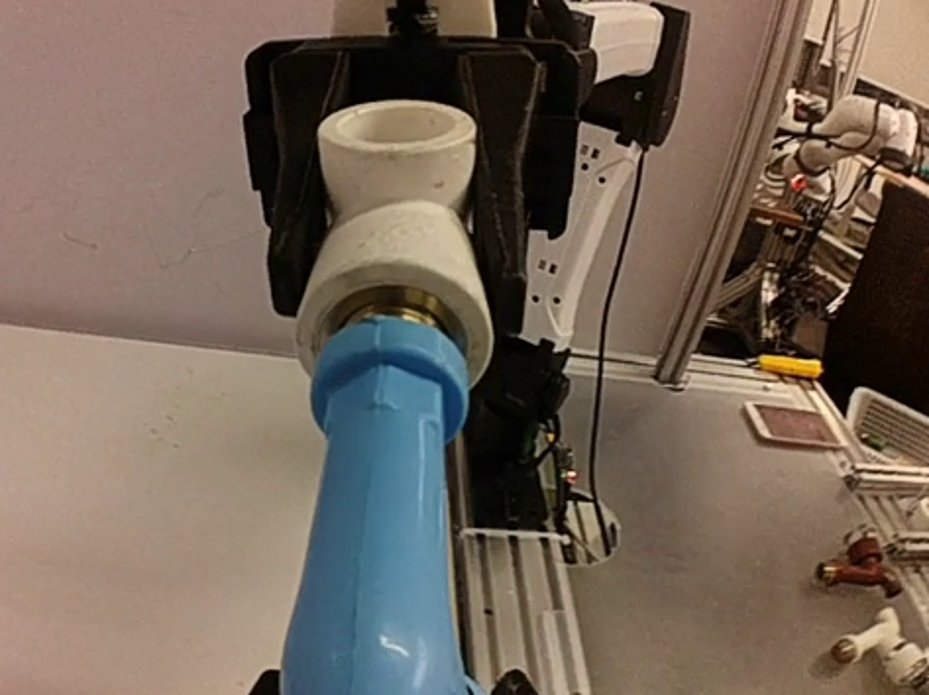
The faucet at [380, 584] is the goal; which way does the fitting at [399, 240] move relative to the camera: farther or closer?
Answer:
closer
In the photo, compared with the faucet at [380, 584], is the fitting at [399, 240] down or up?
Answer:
up
